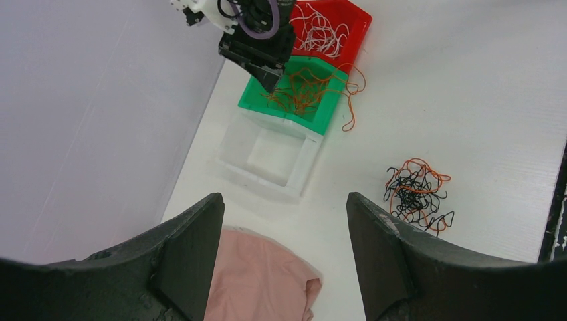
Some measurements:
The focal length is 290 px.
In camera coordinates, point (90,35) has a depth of 55.0 cm.
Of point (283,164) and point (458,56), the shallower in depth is point (458,56).
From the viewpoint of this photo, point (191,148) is 74.0 cm away.
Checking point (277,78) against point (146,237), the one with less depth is point (146,237).
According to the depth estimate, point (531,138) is 37.8 cm from the camera.
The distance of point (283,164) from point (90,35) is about 44.7 cm.
